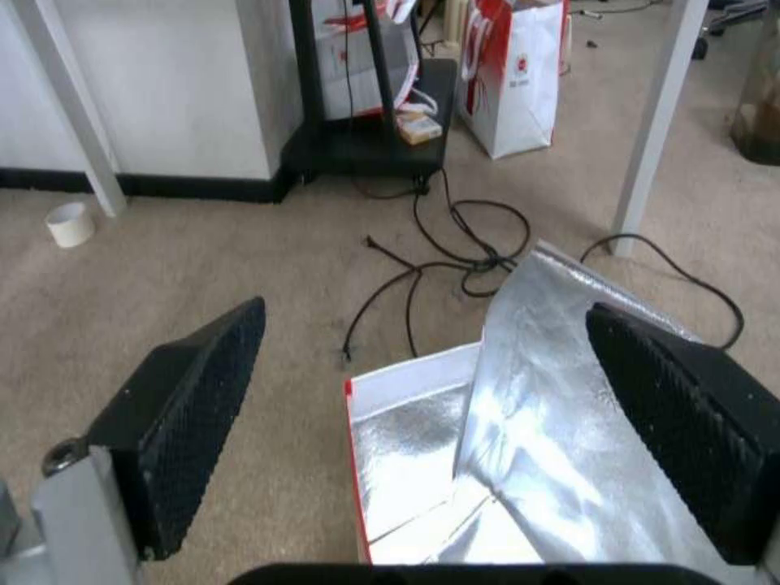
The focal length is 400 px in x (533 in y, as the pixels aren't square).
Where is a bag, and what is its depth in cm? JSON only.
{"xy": [510, 49], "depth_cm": 95.9}
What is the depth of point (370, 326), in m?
0.713
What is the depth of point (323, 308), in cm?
75.1
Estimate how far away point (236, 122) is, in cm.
91.8
